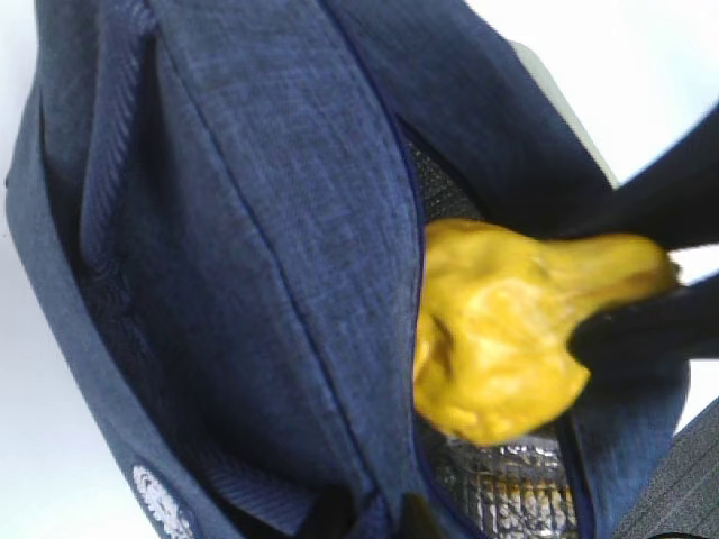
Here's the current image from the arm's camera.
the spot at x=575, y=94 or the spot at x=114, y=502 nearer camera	The spot at x=114, y=502.
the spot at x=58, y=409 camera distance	27.4 cm.
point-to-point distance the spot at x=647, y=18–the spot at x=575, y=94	11.1 cm.
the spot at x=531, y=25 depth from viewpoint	40.5 cm.
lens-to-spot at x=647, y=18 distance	44.8 cm.
